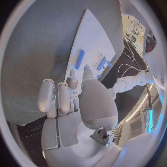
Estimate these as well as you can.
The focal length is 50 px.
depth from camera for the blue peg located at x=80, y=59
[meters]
0.123
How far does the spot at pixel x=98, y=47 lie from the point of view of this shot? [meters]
0.149
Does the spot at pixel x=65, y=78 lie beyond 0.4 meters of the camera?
Nope
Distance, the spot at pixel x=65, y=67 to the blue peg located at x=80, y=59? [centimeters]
5.0
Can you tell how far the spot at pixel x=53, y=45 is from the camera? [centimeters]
7.2
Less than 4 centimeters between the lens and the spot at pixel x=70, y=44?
Nope
